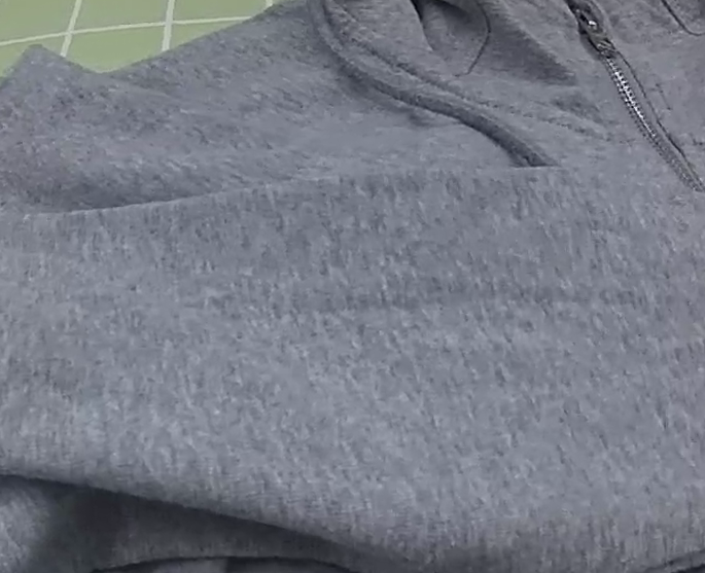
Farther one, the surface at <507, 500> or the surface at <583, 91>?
surface at <583, 91>
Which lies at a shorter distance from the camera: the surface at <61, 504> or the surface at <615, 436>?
surface at <61, 504>
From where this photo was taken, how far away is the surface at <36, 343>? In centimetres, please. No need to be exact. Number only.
14
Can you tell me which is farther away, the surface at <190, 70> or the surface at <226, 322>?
surface at <190, 70>
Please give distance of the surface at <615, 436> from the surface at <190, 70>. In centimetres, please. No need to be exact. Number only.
18
